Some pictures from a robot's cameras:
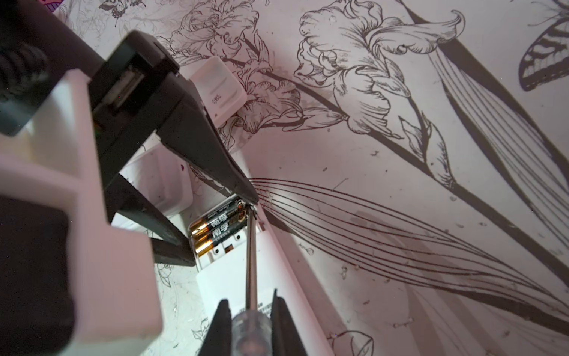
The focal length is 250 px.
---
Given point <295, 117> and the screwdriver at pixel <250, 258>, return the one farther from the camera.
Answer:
That would be point <295, 117>.
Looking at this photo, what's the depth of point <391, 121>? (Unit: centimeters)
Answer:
Around 16.8 cm.
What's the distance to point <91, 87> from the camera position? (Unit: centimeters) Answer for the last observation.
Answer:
I'd estimate 8.5 cm.
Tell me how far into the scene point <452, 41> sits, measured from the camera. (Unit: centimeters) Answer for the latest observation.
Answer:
Point <452, 41> sits about 17.5 cm away.
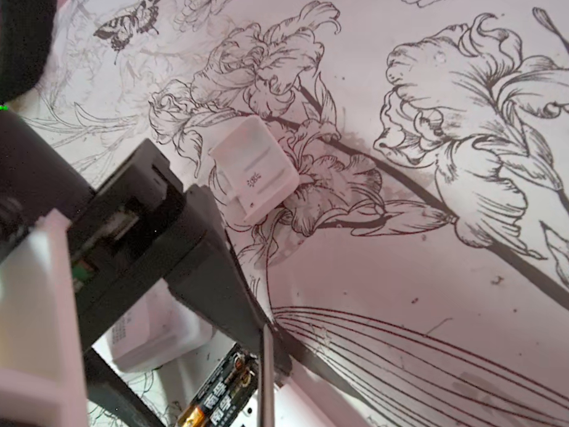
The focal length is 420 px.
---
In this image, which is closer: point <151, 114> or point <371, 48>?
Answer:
I'd say point <371, 48>.
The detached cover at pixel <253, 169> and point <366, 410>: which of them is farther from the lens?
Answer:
The detached cover at pixel <253, 169> is deeper.
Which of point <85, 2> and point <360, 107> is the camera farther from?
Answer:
Point <85, 2> lies farther out.
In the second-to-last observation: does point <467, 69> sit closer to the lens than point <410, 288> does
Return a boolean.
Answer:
false
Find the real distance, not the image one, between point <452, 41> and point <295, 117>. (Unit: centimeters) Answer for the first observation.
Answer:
Somewhere around 10.7 cm.
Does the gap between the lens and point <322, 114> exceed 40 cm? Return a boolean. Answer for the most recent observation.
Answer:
false
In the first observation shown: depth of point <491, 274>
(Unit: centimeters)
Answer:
I'd say 13.6 cm.
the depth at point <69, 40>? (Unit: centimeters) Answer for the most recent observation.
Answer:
41.0 cm from the camera.
